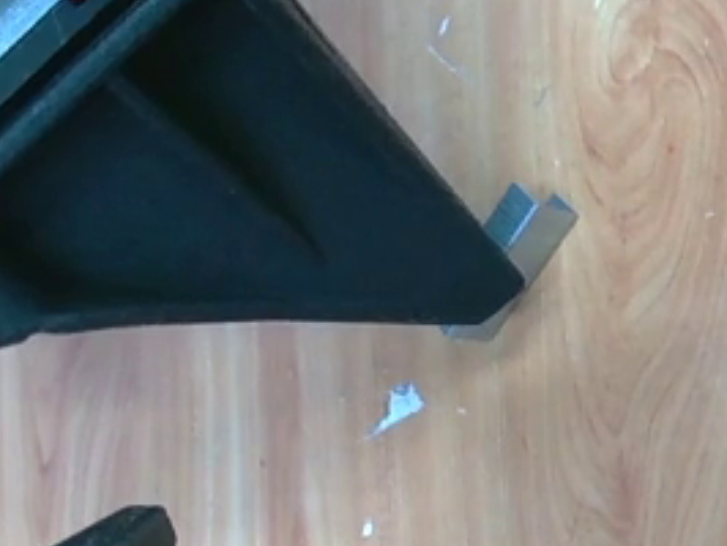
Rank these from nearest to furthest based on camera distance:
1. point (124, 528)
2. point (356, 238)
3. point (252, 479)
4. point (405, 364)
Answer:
point (124, 528) → point (356, 238) → point (405, 364) → point (252, 479)

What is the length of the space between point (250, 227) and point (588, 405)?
0.069 m

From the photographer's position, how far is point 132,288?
0.172 metres

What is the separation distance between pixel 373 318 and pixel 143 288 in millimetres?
38

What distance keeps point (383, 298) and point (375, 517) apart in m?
0.067

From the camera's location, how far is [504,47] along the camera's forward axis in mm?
216

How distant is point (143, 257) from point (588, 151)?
3.26 inches

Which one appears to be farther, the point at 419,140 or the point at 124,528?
the point at 419,140

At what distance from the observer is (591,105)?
0.653 ft

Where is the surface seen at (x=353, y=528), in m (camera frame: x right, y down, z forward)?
(-0.002, 0.056, 0.232)

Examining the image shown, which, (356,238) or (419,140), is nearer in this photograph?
(356,238)

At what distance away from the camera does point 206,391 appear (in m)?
0.274

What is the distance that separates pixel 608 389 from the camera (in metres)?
0.190

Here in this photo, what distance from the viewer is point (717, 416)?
0.174 m

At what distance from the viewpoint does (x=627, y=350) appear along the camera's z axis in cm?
18.8

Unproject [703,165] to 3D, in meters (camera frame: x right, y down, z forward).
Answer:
(0.058, -0.018, 0.181)

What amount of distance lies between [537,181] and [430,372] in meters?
0.045

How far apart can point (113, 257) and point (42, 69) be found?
31 mm

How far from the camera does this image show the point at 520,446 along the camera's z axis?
0.202 metres

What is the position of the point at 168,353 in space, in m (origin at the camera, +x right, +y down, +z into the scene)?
(-0.051, 0.022, 0.288)

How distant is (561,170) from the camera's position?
0.203 m

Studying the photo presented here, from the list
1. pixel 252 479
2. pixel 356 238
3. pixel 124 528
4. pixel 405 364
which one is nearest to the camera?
pixel 124 528
